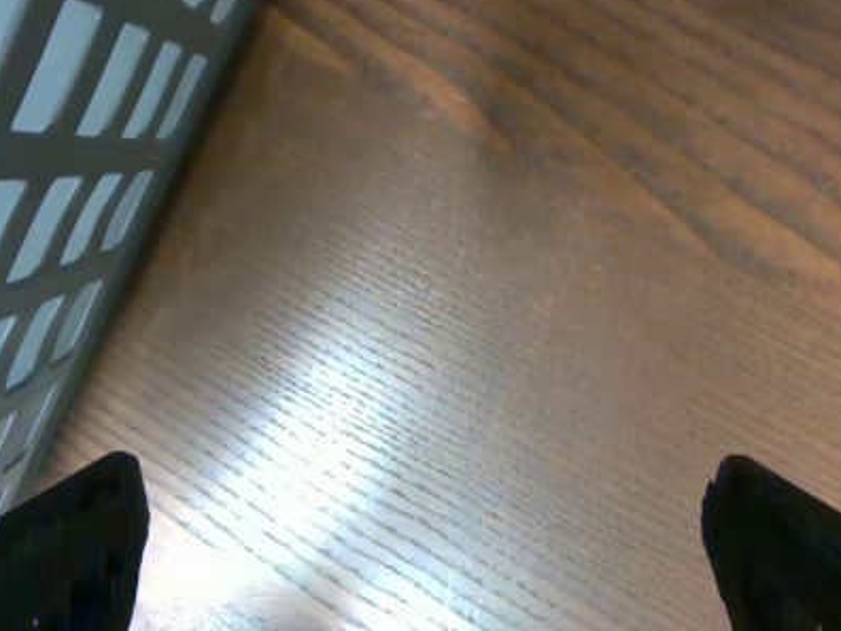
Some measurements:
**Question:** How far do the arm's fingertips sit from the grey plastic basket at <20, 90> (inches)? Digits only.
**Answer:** 3.7

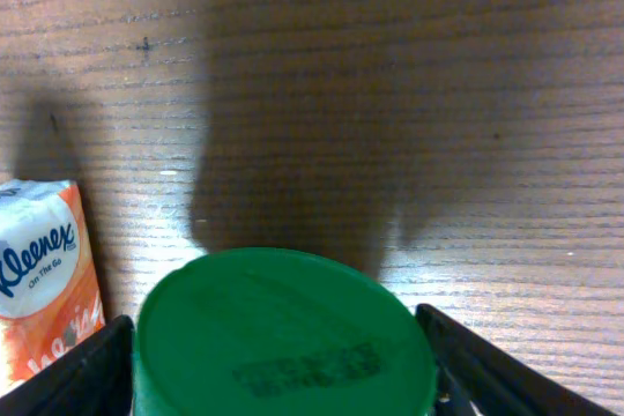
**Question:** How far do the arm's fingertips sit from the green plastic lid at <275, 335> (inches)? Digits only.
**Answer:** 0.9

